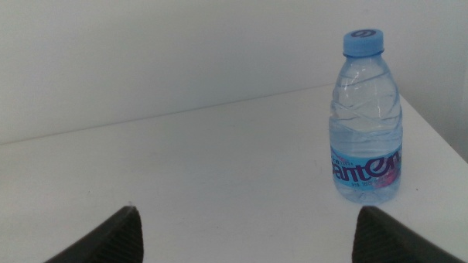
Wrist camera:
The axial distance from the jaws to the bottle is 7.5 in.
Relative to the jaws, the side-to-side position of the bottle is 4.4 in right.
